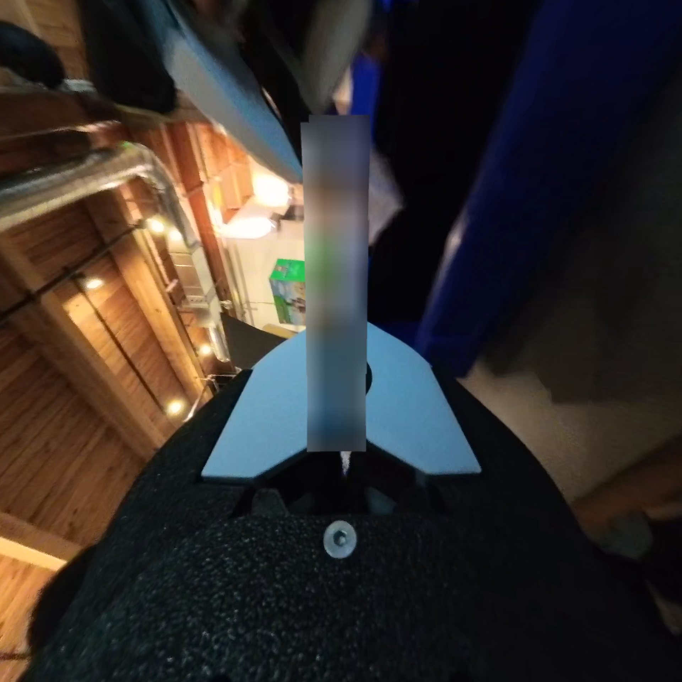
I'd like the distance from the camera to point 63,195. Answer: 6.2 feet
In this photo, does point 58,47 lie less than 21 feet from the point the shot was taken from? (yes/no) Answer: yes
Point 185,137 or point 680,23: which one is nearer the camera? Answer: point 680,23
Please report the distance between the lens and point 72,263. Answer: 9.1 feet
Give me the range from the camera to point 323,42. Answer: 0.4 feet
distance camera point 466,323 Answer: 0.5 feet
